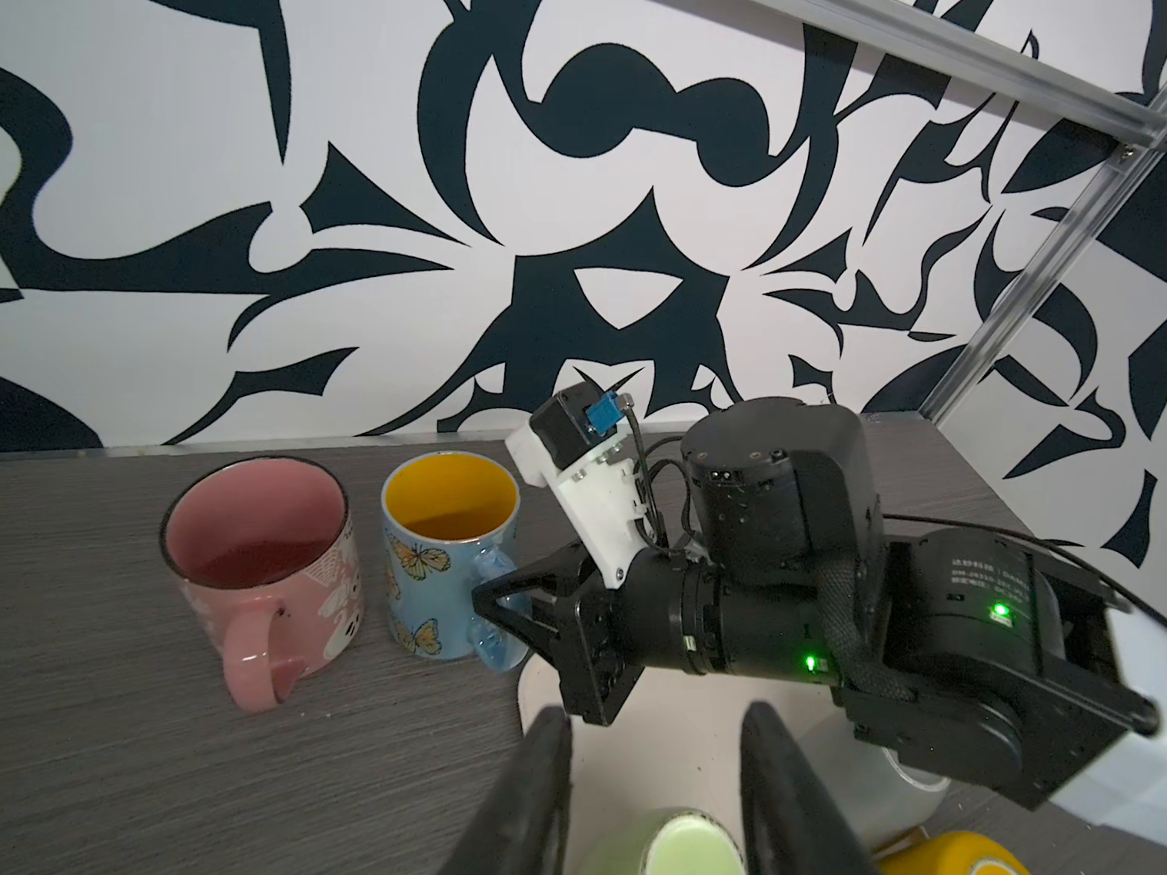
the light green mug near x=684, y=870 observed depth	24.7 centimeters.
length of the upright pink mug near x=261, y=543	13.5 centimeters.
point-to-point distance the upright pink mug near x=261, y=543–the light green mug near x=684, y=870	31.2 centimeters.
